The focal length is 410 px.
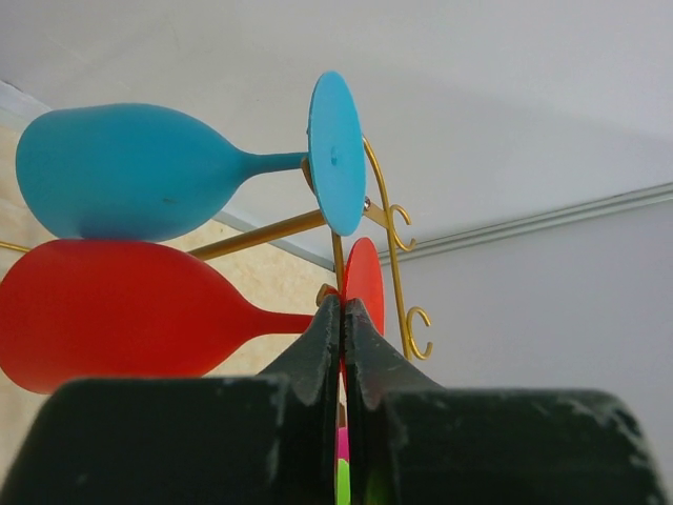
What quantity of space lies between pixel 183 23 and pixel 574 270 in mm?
872

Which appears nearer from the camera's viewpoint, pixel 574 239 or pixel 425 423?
pixel 425 423

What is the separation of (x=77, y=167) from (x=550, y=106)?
1.805 feet

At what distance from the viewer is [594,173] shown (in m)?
0.76

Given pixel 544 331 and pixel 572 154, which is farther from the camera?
pixel 544 331

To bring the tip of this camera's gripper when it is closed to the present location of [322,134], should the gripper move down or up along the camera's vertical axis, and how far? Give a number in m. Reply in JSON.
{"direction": "up", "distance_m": 0.069}

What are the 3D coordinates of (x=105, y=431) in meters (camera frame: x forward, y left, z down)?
(0.032, 0.018, 0.014)

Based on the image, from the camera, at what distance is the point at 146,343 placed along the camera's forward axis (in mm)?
164

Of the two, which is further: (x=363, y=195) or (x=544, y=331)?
(x=544, y=331)

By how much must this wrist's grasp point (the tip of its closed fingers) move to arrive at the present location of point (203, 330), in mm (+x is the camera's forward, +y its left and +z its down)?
(20, 58, 13)

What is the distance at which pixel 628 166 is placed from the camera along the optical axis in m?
0.75

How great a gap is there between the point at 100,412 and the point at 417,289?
3.316 ft

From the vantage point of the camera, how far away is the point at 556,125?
58.3 cm

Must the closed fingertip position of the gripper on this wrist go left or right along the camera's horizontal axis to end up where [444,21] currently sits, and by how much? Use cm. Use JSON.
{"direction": "right", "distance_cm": 9.6}

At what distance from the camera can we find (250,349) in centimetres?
65.2

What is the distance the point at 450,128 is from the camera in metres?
0.56

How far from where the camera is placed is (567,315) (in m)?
0.87

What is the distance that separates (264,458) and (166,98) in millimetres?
476

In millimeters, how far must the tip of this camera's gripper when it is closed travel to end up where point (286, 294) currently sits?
658

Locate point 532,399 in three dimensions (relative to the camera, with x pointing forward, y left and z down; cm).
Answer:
(3.3, -1.5, 1.2)

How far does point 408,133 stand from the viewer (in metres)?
0.56

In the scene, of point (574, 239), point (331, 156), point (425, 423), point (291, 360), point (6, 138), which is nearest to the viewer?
point (425, 423)

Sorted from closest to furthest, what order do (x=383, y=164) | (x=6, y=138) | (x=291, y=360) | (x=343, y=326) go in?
(x=291, y=360) < (x=343, y=326) < (x=6, y=138) < (x=383, y=164)

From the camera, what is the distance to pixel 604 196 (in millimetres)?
875

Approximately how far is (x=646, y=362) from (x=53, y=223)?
3.170 ft

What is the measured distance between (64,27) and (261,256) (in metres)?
0.45

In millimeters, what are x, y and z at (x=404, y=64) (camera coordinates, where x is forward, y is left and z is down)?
(433, -66, -199)
